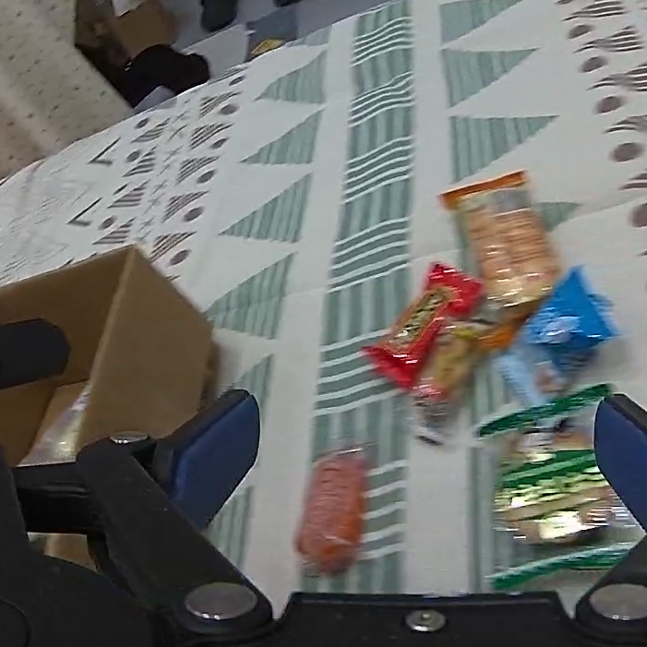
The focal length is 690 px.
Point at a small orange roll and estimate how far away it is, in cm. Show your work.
Location: (335, 506)
Opposite edges: (303, 502), (366, 515)
Size in the image = √((366 - 303)² + (515 - 502)²) = 64 px
Physical size ≈ 2.9 cm
Depth = focal length × physical size / size in the image = 690 × 2.9 / 64 = 31.3 cm
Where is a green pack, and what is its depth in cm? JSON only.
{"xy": [555, 483], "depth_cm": 25.2}
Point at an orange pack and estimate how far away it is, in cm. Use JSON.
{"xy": [504, 238], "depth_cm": 34.9}
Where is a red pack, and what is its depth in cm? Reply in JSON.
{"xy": [427, 326], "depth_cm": 34.0}
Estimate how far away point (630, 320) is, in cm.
31.4
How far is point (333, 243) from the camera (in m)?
0.437
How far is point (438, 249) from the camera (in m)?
0.392
